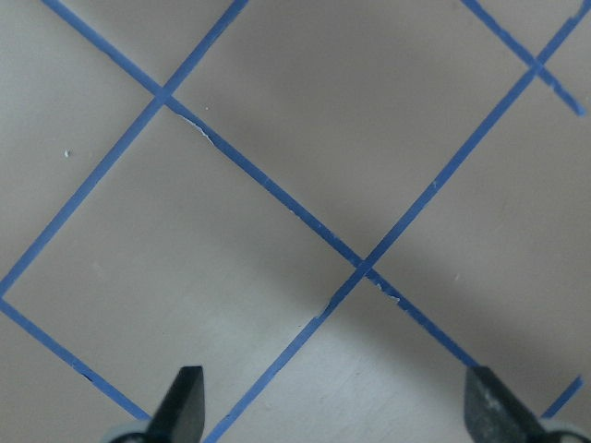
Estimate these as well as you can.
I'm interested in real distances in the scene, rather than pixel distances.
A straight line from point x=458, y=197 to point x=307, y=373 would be 9 in long.
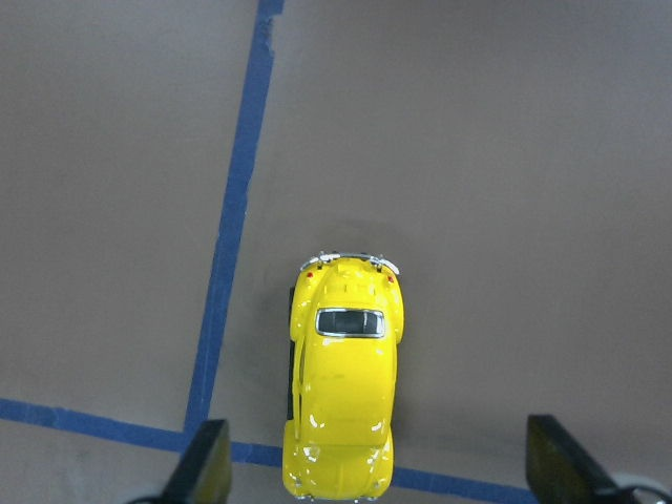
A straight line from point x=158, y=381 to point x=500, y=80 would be 8 in long.
